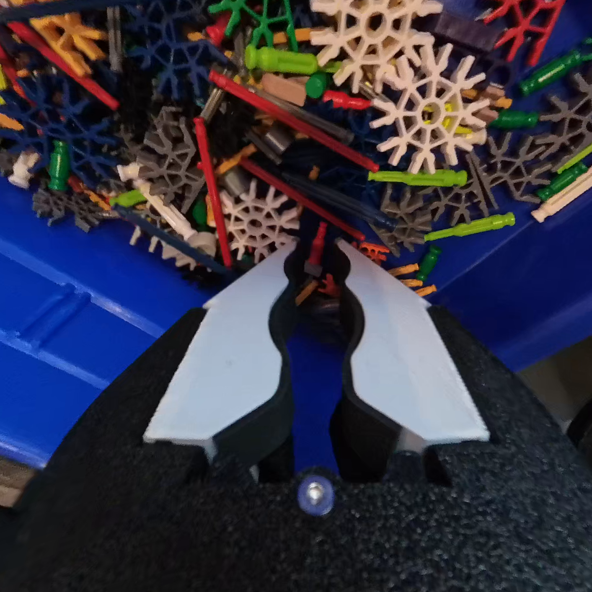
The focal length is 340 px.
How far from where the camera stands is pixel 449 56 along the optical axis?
104 millimetres

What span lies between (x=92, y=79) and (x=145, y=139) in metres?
0.030

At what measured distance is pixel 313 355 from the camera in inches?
7.19

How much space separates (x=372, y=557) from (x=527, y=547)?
21mm

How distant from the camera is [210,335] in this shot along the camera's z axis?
8.9 cm

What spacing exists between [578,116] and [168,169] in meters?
0.146

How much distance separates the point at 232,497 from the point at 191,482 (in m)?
0.011

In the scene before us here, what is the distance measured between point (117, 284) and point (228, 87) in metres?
0.087

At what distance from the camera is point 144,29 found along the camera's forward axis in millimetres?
109

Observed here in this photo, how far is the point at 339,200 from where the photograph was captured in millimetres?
125

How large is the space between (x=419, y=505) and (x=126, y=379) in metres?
0.063

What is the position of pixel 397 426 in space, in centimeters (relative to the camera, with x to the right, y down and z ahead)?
(2.0, 2.5, 6.5)

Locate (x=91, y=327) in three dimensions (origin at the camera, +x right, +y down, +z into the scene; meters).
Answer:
(-0.073, 0.010, 0.129)

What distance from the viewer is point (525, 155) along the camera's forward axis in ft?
0.379

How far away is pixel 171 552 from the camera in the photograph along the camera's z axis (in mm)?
49

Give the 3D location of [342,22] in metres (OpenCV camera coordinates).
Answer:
(0.013, -0.079, 0.092)

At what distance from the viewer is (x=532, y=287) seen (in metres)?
0.122

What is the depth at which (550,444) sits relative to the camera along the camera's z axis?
60 mm
